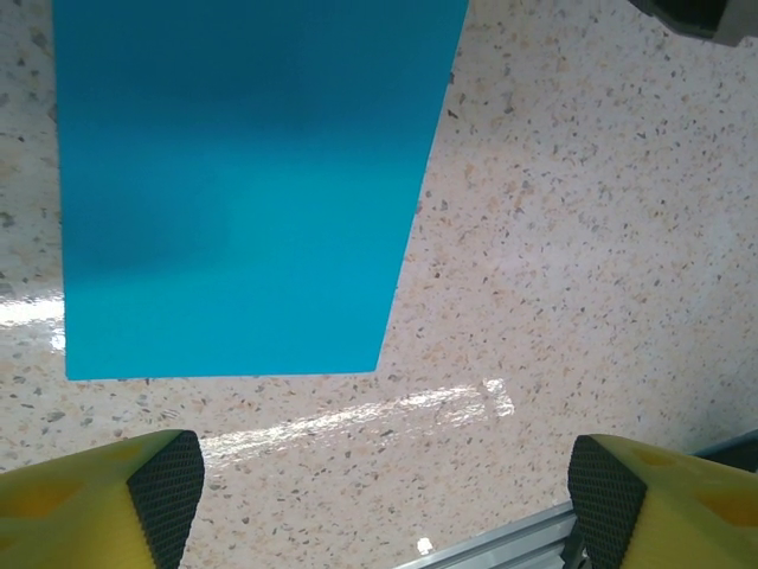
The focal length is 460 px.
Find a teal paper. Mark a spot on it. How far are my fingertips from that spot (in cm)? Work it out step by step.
Where the fingertips would meet: at (385, 453), depth ≈ 9.3 cm
Teal paper: at (245, 141), depth ≈ 11.9 cm
Forward = object depth - fingertip depth = 11.9 - 9.3 = 2.6 cm
Right of the fingertips ≈ -3.6 cm
Down from the fingertips ≈ -7.1 cm
Distance = sqrt(forward^2 + right^2 + down^2) = sqrt(2.6^2 + (-3.6)^2 + (-7.1)^2) = 8.4 cm
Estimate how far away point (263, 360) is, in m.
0.151
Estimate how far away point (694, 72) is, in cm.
17.1
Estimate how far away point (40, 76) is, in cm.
9.7
